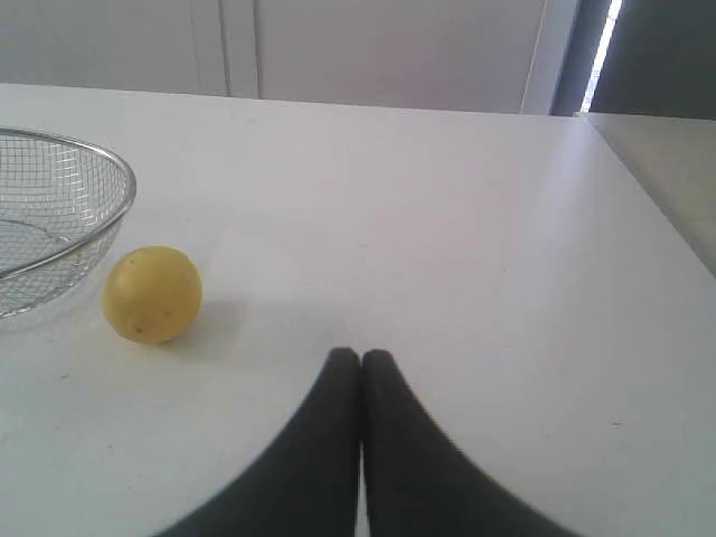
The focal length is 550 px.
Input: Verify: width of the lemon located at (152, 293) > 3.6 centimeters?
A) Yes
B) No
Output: A
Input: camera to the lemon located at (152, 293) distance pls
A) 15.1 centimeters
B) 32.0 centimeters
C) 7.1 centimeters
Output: B
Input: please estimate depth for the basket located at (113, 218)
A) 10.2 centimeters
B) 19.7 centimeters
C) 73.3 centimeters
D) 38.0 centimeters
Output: D
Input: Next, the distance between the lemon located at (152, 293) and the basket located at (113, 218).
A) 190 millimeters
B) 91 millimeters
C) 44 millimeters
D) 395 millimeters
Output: B
